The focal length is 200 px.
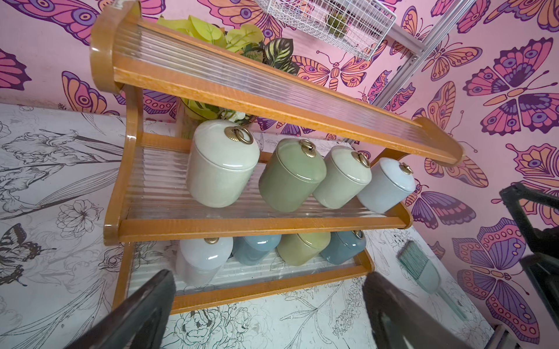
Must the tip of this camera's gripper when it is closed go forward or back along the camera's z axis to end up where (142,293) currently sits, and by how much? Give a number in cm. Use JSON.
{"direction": "back", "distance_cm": 2.0}

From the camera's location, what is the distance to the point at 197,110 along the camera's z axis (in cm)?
33.9

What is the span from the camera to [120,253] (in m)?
0.307

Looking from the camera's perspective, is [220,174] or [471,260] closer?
[220,174]

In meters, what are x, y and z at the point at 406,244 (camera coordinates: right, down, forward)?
(0.422, 0.211, 0.602)

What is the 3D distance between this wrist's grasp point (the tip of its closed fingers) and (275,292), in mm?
293

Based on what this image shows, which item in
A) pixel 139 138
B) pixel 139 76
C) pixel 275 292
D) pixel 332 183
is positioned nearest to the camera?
pixel 139 76

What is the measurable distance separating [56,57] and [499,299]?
1208mm

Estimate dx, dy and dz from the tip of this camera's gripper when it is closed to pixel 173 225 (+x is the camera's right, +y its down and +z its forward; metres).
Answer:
(-0.102, 0.003, 0.111)

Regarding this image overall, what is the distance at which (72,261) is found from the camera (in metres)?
0.279

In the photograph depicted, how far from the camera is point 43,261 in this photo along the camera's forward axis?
0.266 m

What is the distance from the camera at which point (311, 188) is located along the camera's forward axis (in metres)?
0.251

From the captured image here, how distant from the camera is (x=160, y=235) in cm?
19.6

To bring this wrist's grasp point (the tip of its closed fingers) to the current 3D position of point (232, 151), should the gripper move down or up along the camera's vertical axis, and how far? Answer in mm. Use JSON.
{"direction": "up", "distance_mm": 69}

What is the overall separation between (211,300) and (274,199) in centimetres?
17.8

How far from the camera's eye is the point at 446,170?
648 mm

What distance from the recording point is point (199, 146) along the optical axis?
19.4 centimetres

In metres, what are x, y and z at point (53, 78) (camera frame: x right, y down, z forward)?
(-0.455, -0.183, 0.408)

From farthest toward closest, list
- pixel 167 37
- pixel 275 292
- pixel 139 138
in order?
pixel 275 292 → pixel 139 138 → pixel 167 37

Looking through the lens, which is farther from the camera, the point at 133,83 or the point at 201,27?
the point at 201,27

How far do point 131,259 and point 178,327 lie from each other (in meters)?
0.115

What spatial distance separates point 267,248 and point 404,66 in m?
0.821

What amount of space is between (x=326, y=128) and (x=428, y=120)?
0.306 m

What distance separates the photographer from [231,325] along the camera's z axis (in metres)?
0.305

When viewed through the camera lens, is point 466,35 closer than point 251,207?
No

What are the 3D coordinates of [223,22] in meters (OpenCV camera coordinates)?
(-0.108, -0.320, 0.449)

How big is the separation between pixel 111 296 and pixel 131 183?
0.590 feet
